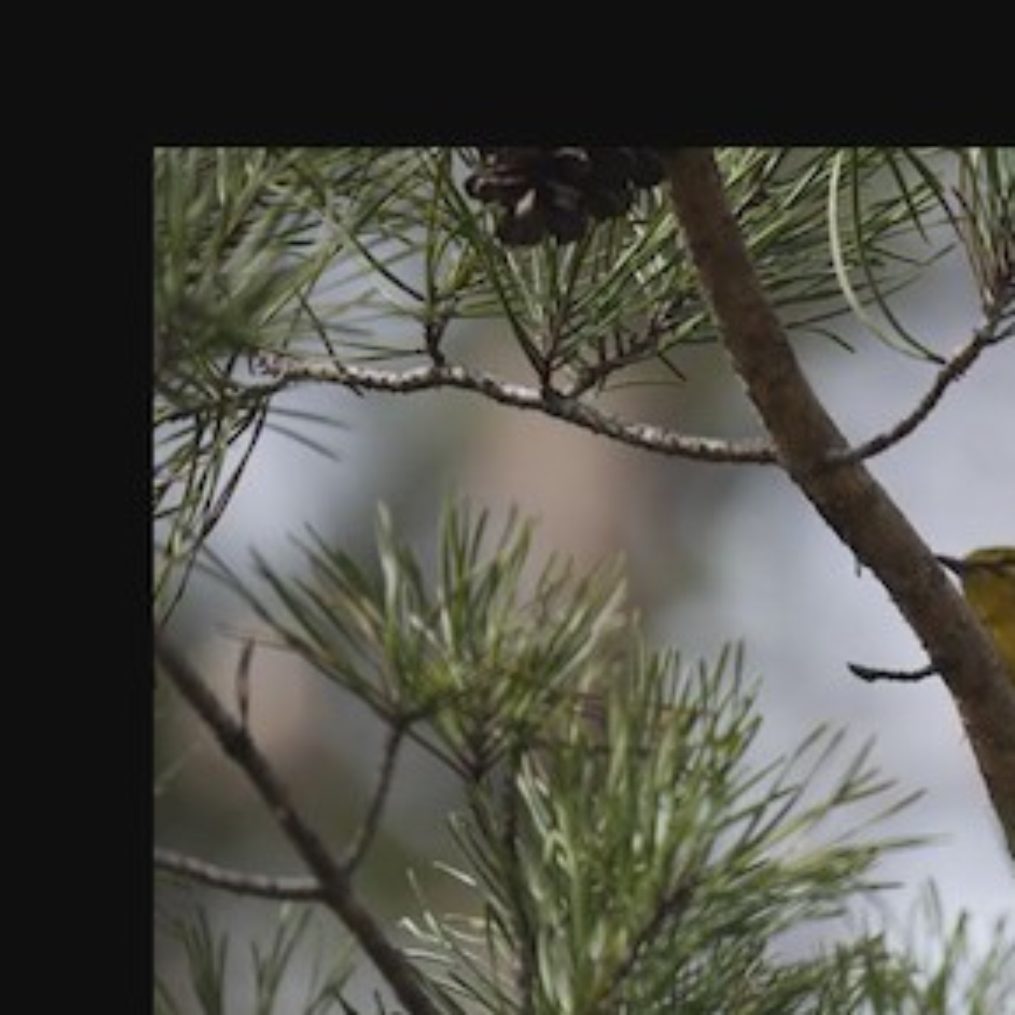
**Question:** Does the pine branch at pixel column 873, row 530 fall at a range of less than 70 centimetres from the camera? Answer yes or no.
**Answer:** No.

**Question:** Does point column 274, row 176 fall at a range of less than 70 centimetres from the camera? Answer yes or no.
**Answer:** No.

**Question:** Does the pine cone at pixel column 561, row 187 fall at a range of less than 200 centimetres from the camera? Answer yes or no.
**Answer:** Yes.

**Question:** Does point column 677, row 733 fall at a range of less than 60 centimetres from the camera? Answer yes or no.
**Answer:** No.

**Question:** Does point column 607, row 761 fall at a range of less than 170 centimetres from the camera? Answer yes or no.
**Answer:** Yes.

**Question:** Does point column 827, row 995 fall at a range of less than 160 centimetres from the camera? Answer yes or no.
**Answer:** Yes.

